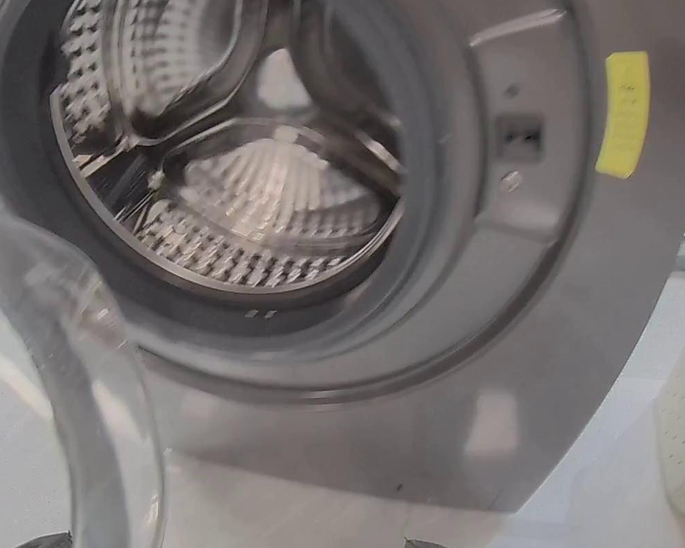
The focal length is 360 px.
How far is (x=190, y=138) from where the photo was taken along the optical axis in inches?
19.05

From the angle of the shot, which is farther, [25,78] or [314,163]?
[314,163]

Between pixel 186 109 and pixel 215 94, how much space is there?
0.052 m

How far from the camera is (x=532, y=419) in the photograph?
273 mm

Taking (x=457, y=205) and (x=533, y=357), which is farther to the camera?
(x=533, y=357)

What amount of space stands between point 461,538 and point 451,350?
1.083 ft

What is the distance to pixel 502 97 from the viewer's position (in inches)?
6.13

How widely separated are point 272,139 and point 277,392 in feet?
1.078

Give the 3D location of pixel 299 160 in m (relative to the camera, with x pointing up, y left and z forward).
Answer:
(0.153, 0.051, 0.486)

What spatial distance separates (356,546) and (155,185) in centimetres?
61.0

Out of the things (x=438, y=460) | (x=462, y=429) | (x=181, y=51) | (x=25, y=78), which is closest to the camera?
(x=25, y=78)

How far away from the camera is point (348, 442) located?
0.349 meters

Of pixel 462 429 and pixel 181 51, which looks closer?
pixel 462 429

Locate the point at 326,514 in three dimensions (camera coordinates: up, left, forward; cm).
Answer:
(-33.1, 0.5, 43.4)

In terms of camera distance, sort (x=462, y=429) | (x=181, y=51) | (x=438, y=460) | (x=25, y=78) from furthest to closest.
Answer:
1. (x=181, y=51)
2. (x=438, y=460)
3. (x=462, y=429)
4. (x=25, y=78)

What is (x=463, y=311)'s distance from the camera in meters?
0.227

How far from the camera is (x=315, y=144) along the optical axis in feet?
1.540

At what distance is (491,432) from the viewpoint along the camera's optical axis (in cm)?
29.3

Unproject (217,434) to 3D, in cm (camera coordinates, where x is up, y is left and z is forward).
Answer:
(-20.5, 15.5, 40.9)

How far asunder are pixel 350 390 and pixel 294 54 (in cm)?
36.6

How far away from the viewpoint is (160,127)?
0.476m

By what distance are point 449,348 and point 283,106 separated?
1.146ft

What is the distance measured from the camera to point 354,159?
47.5cm
